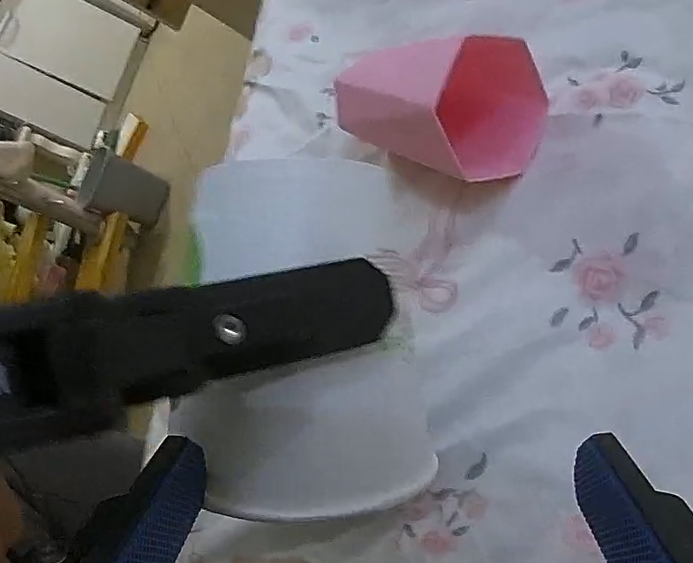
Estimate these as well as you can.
Compare the point at 41,53 with the cup at 315,416: which one is closer to the camera?
Answer:
Should be the cup at 315,416.
Say which is nearer to the lens: the point at 380,480 or the point at 102,153.
Answer:
The closer one is the point at 380,480.
From this vantage point, how far off is the point at 596,553? Roughly is fine.
Answer:
About 0.16 meters.
The point at 640,225 closer than 0.09 meters to the lens? Reply YES or NO.
Answer:
NO
